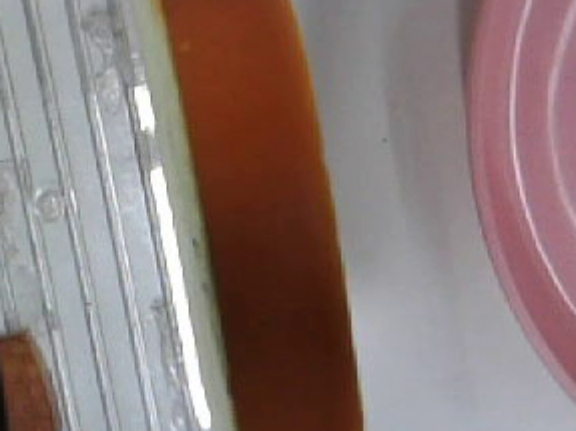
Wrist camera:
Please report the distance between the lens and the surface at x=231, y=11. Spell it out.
One hundred thirty-seven millimetres

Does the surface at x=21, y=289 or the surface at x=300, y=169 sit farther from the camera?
The surface at x=21, y=289

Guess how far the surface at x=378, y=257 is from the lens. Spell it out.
Two hundred seventy-five millimetres

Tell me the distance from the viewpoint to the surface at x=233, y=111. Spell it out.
One hundred thirty-three millimetres

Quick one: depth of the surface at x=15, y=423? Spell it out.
Two hundred seventy-eight millimetres

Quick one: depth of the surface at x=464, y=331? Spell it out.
Two hundred seventy-eight millimetres

